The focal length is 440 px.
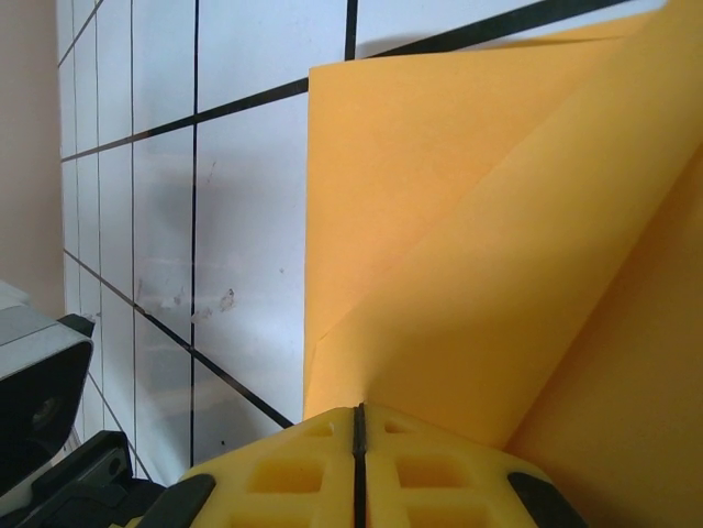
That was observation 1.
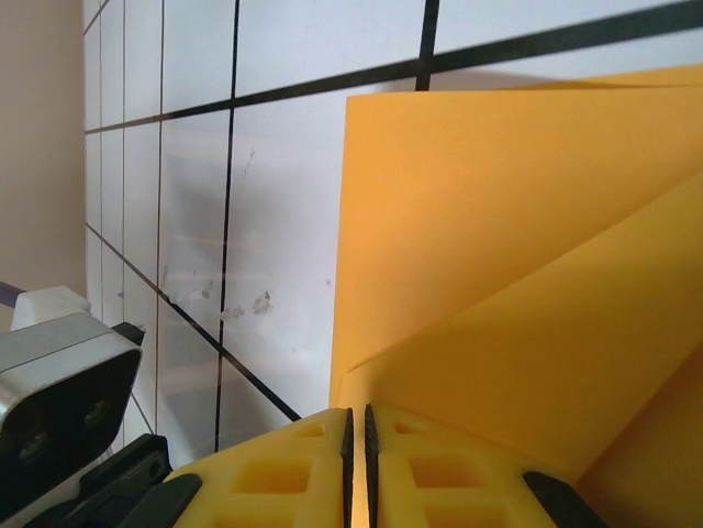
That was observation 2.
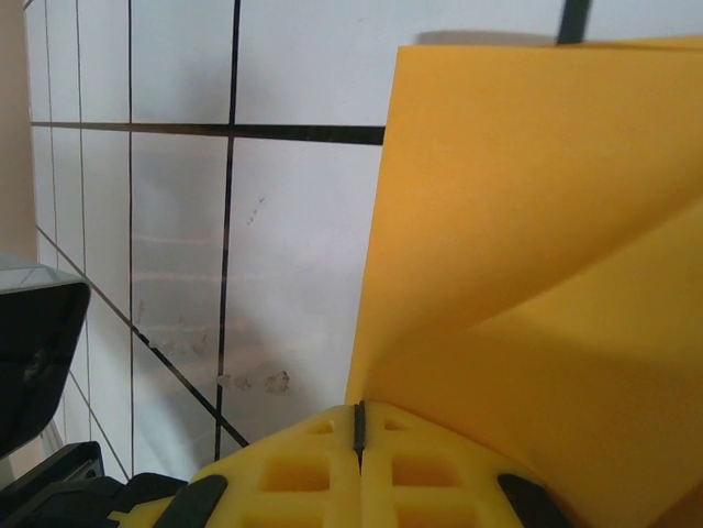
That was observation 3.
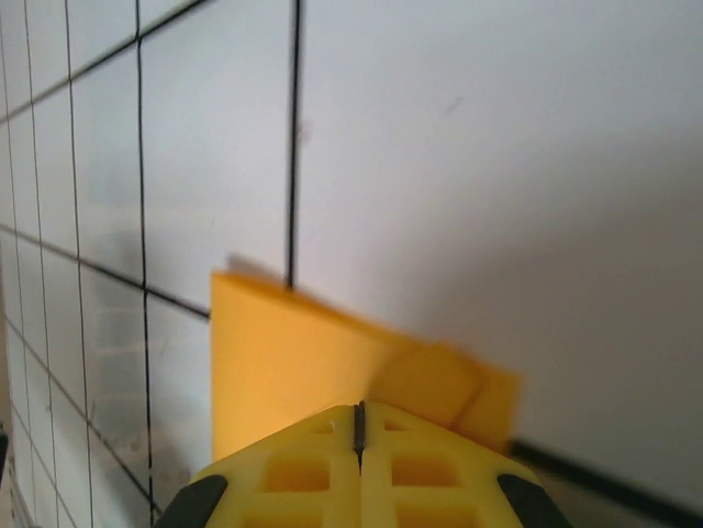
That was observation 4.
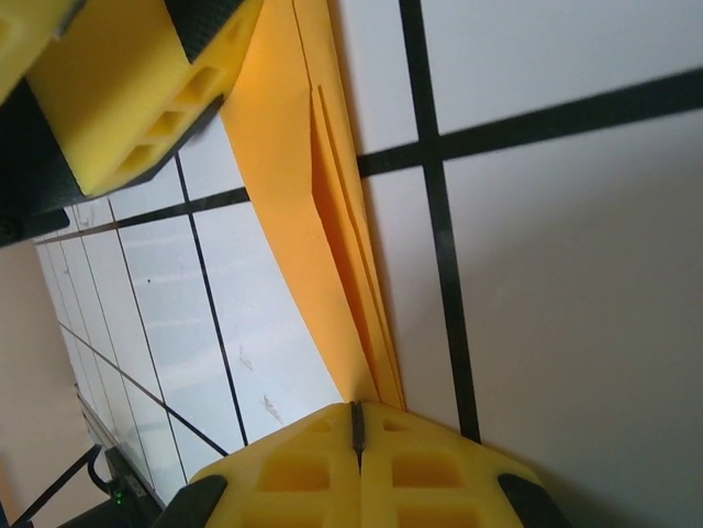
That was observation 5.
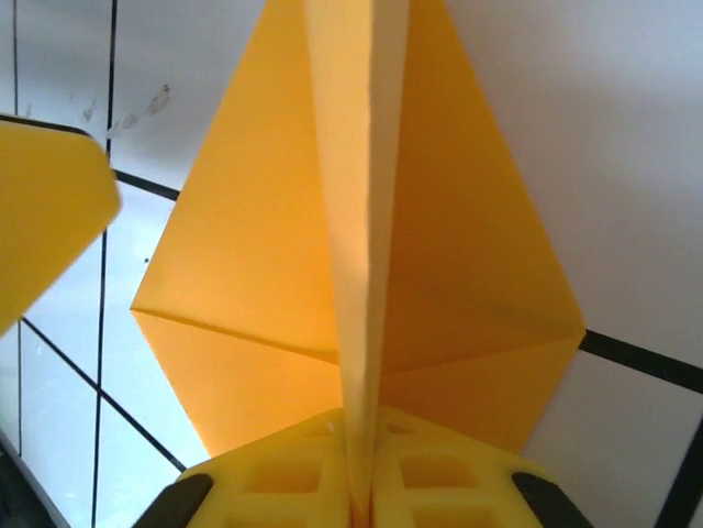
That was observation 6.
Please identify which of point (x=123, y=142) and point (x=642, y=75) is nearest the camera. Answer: Point (x=642, y=75).
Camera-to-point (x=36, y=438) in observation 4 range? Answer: 0.397 metres.
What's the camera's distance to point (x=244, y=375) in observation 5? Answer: 0.143 metres.
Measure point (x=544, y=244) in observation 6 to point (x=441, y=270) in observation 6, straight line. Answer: 0.019 metres.
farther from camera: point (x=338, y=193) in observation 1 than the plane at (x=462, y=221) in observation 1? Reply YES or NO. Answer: YES.
